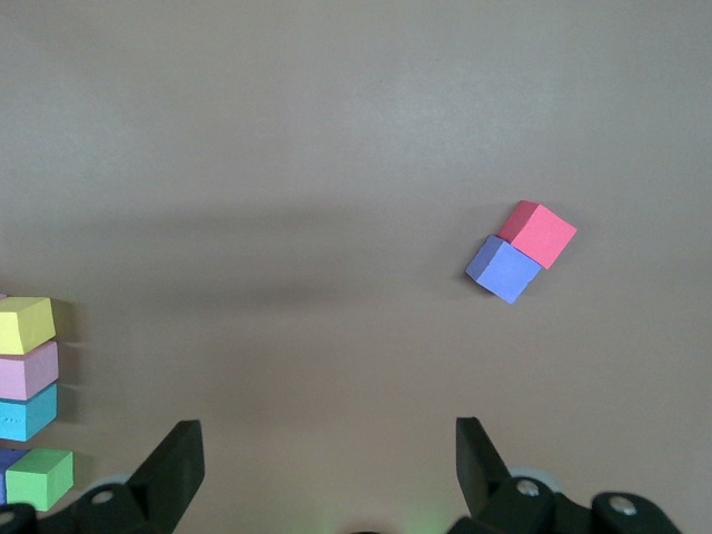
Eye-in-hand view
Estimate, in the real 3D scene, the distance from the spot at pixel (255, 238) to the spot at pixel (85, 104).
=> 10.9 in
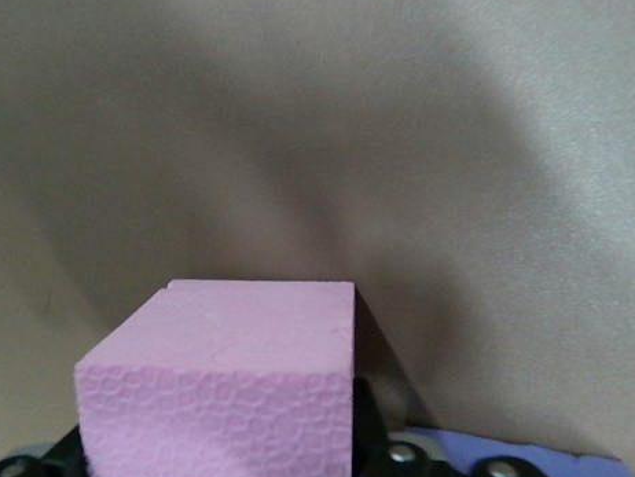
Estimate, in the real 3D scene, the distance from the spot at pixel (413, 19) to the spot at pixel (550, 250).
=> 2.9 in
